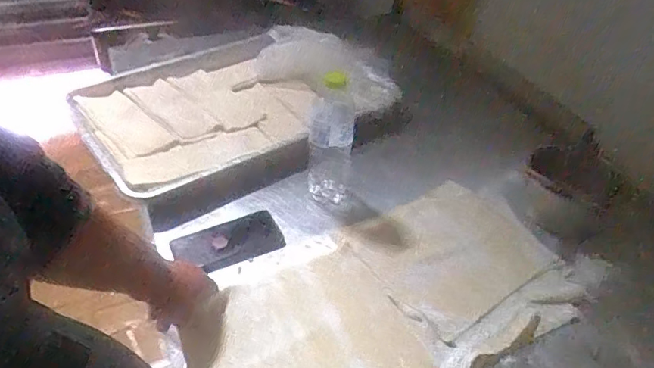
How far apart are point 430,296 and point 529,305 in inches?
5.74

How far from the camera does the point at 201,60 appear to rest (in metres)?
1.221

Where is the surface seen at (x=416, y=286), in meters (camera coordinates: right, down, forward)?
(0.132, 0.151, 0.743)

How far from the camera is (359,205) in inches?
34.41

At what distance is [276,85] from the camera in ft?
3.689

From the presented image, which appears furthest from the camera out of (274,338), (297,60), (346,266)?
(297,60)

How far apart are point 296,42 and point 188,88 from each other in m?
0.263

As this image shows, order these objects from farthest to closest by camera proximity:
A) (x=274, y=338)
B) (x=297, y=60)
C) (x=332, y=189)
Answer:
(x=297, y=60), (x=332, y=189), (x=274, y=338)

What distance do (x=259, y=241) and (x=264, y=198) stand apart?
102mm

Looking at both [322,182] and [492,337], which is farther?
[322,182]

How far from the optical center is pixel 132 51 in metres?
1.299

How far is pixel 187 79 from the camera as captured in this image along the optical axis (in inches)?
45.71

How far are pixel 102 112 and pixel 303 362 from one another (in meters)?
0.643

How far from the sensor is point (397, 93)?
850 millimetres

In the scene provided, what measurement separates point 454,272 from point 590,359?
0.680 ft

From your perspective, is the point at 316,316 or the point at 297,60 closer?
the point at 316,316

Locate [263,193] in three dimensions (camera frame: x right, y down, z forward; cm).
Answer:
(-11.2, 1.7, 88.6)

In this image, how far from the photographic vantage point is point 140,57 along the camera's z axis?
131.2 cm

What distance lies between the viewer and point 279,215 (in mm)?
850

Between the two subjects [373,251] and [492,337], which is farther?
[373,251]

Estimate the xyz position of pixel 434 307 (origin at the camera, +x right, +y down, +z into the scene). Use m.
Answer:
(0.152, 0.174, 0.716)

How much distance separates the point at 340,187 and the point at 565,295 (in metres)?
0.392

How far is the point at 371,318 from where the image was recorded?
696 mm
